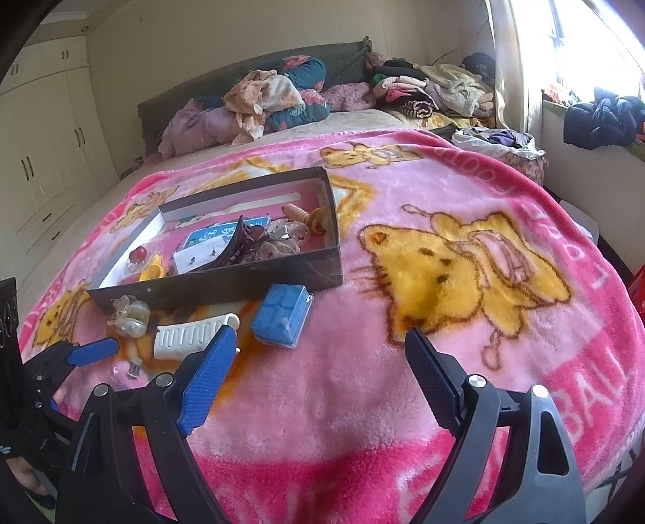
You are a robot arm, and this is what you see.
Sharing only one half of the picture, right or left, which half would mostly leave out the white comb clip? right
If the white comb clip were dragged vertically to the bottom of the photo, would the bottom-right quarter contain it? no
